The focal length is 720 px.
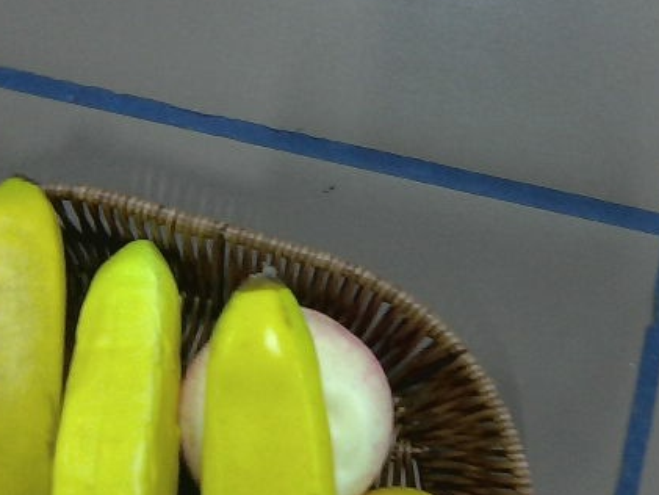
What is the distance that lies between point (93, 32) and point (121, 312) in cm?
15.4

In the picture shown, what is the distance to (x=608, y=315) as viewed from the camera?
1.054ft

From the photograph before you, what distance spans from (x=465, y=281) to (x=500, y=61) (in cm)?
10.4

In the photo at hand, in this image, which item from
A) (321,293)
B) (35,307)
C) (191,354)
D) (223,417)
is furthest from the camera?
(191,354)

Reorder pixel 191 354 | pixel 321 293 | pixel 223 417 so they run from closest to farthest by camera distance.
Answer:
pixel 223 417 → pixel 321 293 → pixel 191 354

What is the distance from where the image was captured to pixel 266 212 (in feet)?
1.107

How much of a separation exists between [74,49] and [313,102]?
11.7cm

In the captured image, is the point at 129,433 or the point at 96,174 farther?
the point at 96,174

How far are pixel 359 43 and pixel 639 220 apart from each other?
154 millimetres

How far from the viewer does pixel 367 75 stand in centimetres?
33.7

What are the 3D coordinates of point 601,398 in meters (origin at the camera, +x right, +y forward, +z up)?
(0.122, 0.319, -0.068)

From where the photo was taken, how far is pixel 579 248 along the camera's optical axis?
324 millimetres

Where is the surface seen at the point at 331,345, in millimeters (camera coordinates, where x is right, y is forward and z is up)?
(1, 267, -36)

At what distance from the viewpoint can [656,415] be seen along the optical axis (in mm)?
318

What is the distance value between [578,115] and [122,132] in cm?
21.3

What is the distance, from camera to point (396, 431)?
315mm

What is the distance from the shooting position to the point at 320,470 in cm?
22.2

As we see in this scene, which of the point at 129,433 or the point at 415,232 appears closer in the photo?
the point at 129,433

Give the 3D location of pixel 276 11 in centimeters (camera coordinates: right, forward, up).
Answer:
(-2.5, 34.2, 11.2)

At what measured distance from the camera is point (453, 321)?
0.327 m

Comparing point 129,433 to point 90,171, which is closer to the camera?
point 129,433

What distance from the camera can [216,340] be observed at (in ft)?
0.769

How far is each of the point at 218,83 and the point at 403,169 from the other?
0.096m
